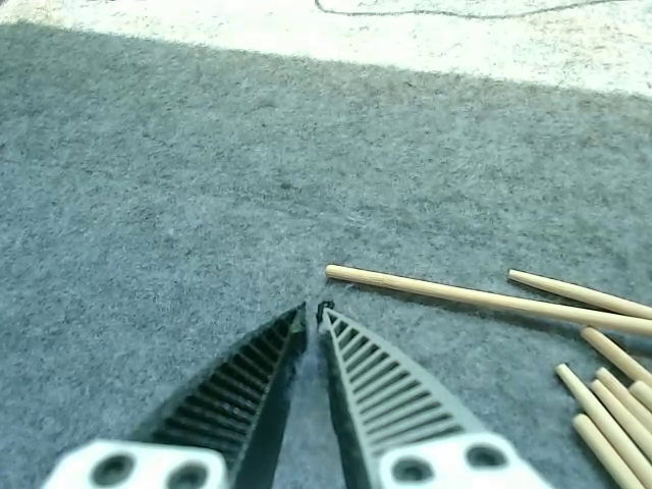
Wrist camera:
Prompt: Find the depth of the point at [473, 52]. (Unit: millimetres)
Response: Around 262 mm

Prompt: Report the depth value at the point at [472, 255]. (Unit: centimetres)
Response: Around 19.6 cm

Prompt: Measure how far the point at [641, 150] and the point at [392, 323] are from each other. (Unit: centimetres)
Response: Around 14.0 cm

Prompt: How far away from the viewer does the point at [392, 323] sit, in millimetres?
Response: Around 186 mm

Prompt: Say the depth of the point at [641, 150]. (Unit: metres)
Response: Around 0.209 m

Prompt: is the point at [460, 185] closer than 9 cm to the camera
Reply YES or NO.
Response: NO

